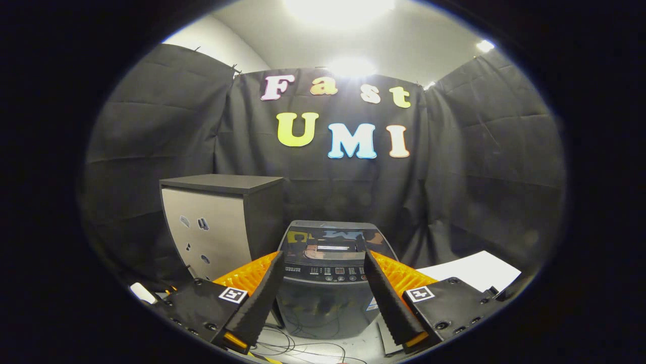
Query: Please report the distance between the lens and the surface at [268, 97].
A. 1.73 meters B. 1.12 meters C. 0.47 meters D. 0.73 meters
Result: B. 1.12 meters
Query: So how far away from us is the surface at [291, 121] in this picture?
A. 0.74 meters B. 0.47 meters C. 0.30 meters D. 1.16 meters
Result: D. 1.16 meters
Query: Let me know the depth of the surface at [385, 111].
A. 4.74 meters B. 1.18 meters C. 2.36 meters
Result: B. 1.18 meters
